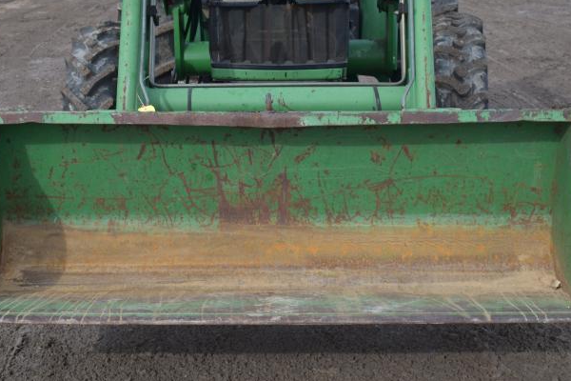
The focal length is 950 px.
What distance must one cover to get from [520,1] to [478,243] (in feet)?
44.7

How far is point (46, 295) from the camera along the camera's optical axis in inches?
148

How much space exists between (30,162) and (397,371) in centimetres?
182

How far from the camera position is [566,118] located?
12.8 ft

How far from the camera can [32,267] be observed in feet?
13.4

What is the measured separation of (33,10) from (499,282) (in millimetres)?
15042

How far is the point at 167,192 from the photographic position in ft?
13.7

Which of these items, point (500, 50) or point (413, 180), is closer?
point (413, 180)

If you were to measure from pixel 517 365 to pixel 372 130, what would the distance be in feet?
3.77

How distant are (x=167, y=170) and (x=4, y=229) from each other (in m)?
0.76

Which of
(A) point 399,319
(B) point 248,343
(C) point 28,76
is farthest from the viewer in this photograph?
(C) point 28,76

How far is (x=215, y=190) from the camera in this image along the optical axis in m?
4.17

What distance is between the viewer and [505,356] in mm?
3971

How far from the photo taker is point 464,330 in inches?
166

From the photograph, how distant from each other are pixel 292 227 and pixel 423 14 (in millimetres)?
1519

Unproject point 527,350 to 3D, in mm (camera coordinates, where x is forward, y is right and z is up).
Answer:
(4023, 1024, -674)

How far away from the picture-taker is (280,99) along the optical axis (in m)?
5.12

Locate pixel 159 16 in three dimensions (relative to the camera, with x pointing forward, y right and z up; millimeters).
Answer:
(5734, -766, 1055)

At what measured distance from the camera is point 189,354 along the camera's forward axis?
4.01m

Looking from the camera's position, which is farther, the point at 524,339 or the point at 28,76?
the point at 28,76

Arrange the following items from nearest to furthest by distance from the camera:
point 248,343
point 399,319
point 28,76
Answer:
1. point 399,319
2. point 248,343
3. point 28,76

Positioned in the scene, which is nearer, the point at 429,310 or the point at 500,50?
the point at 429,310

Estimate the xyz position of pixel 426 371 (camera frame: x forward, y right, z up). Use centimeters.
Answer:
(384, 57, -73)
